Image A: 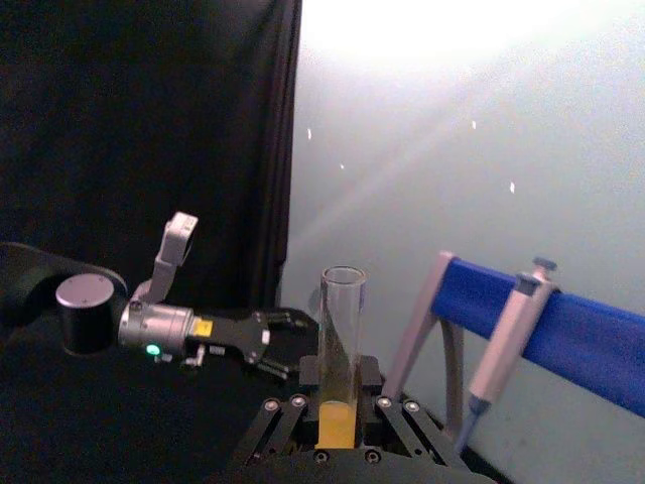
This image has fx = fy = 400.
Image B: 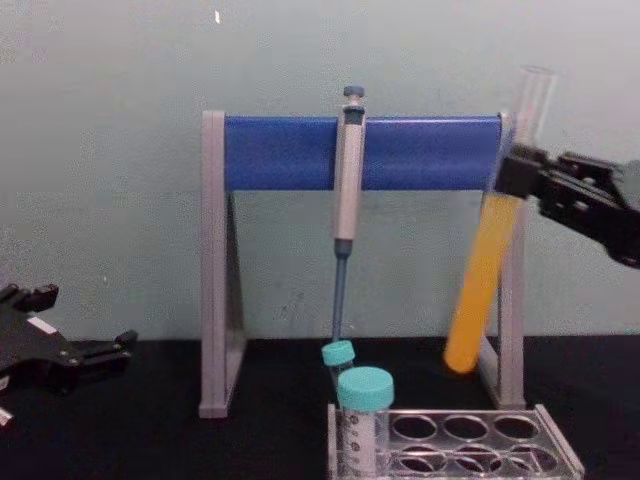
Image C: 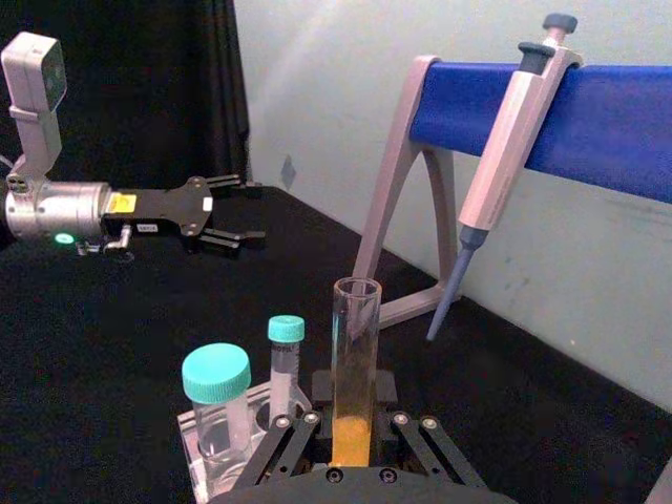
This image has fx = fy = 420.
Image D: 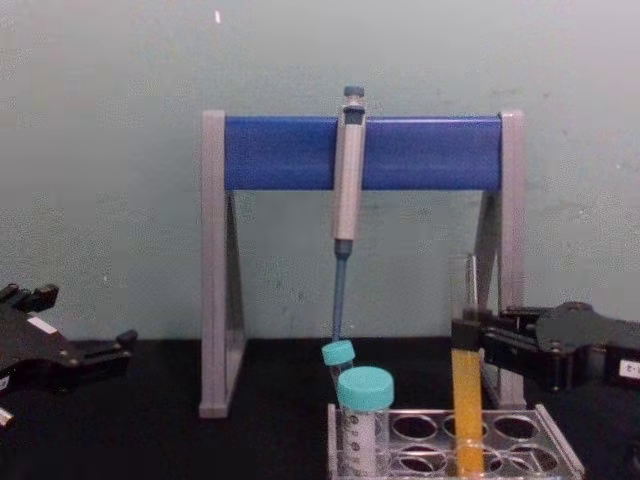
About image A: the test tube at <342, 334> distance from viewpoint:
0.140 m
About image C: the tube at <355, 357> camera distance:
0.138 m
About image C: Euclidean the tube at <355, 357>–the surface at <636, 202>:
0.326 m
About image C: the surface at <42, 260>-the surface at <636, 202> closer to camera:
The surface at <636, 202>
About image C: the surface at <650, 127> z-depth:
0.220 m
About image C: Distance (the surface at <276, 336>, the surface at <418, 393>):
0.181 m
